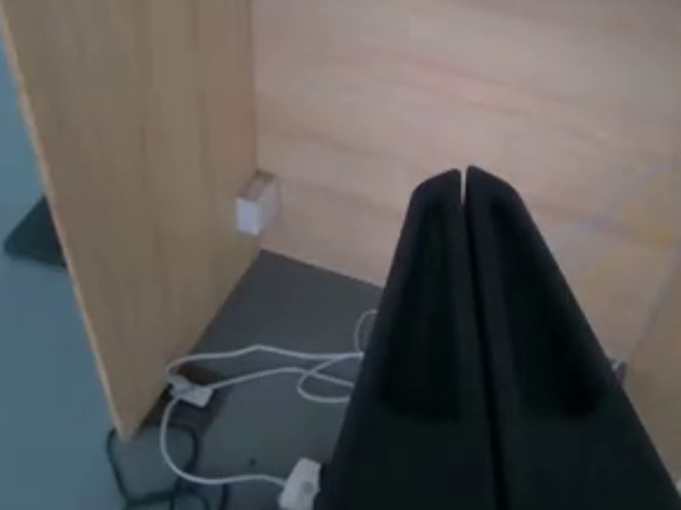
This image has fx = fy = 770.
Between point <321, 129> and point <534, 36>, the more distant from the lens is point <321, 129>.
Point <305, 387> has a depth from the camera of 4.2 ft.
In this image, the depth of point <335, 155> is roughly 4.1 ft.
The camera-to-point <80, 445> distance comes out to 4.0 ft.
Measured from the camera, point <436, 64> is 3.6 ft away.
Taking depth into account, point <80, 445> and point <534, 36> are 2.9 ft apart.
